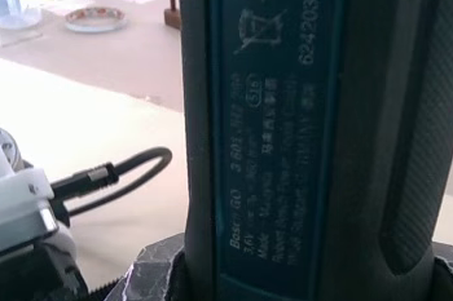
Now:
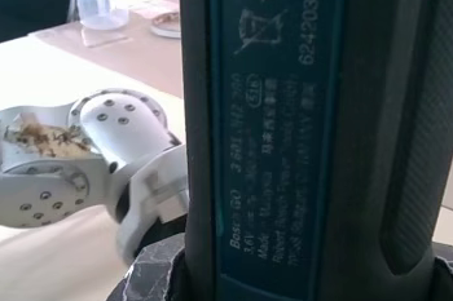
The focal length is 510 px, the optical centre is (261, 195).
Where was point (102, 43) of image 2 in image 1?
[16, 42]
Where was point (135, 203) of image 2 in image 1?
moved
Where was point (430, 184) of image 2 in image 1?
on the gripper
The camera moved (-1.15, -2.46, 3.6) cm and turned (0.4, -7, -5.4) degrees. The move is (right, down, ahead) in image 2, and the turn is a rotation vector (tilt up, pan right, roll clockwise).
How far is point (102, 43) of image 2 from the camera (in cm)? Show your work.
Same point in image 1: (16, 42)
Lens distortion: small
With the camera's turn undone = (16, 42) rotated by (-0.4, 7, 5.4) degrees = (103, 35)
Shift in y = 35 − 43 = -8 px, too small to triangulate
Estimated depth ≈ 66.6 cm
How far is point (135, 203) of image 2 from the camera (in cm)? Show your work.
Same point in image 1: it moved, so can't triangulate
Estimated depth ≈ 25.5 cm
